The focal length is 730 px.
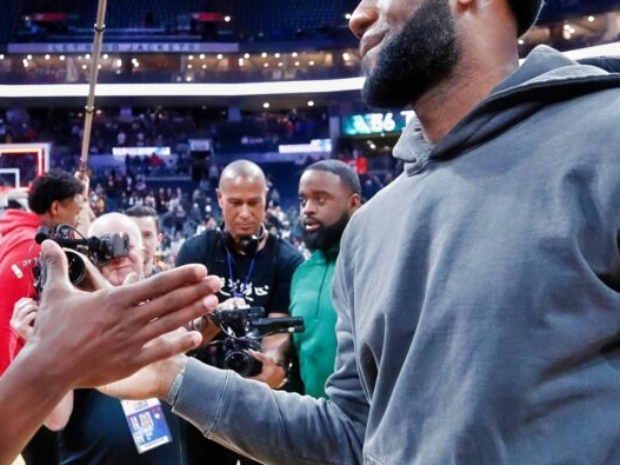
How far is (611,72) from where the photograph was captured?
135 cm

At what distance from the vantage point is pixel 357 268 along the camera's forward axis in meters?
1.59

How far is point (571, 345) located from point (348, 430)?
60 cm

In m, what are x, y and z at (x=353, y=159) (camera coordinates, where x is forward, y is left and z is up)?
(31.29, -1.76, 3.07)

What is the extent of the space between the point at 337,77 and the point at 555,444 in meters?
33.8

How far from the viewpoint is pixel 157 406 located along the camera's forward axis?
2.67m

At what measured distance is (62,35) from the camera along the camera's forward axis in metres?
32.6

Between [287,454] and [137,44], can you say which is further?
[137,44]

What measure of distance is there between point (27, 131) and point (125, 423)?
3166 cm

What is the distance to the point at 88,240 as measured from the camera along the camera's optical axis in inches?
98.2

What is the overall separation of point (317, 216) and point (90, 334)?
2688 millimetres

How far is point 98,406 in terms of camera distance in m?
2.60

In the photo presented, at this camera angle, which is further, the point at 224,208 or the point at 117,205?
the point at 117,205

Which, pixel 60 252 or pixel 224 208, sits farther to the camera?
pixel 224 208

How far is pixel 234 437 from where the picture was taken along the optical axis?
1.63 m

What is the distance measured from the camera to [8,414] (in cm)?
104

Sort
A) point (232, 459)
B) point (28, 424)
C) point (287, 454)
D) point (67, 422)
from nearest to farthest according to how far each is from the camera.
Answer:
point (28, 424) < point (287, 454) < point (67, 422) < point (232, 459)

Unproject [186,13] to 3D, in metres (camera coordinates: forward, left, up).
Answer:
(35.62, 6.10, 10.81)

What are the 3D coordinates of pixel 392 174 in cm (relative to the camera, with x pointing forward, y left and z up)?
(2932, -315, 226)

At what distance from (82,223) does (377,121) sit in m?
28.4

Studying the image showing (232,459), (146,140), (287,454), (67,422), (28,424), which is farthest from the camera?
(146,140)

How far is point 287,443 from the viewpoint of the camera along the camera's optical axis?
1.61 metres

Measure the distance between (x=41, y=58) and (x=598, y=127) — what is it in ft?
116
